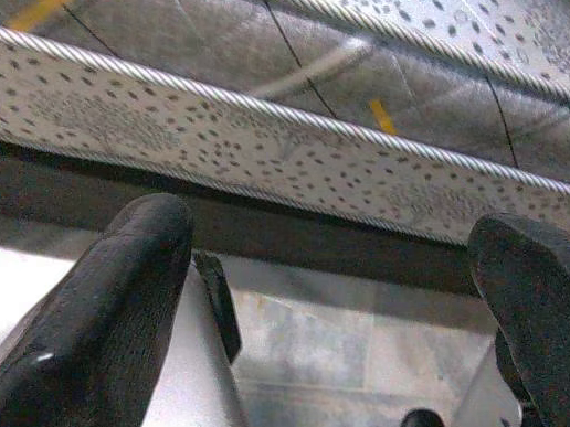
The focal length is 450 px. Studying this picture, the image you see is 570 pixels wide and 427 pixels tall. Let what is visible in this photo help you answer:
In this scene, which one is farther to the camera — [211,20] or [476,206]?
[476,206]

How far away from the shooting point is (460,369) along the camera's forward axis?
641mm

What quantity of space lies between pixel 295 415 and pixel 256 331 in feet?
0.379

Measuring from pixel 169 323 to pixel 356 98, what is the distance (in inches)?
9.07

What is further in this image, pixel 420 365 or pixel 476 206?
pixel 420 365

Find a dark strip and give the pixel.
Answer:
(281,230)

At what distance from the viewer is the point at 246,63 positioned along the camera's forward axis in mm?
272

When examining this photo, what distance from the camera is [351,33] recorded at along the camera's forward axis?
260mm

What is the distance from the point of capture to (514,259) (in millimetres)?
83

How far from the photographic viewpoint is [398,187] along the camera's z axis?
1.227 feet

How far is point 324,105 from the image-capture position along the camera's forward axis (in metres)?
0.292

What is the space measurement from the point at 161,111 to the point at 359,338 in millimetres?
441

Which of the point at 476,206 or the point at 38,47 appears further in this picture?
the point at 476,206

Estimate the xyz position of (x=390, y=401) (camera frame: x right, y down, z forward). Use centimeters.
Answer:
(14.3, 25.4, 60.8)

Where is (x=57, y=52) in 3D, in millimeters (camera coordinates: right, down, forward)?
(-137, -98, 275)

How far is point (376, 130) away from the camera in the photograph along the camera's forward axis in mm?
308

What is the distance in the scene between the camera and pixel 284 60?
0.269 m

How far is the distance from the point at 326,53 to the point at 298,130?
64mm
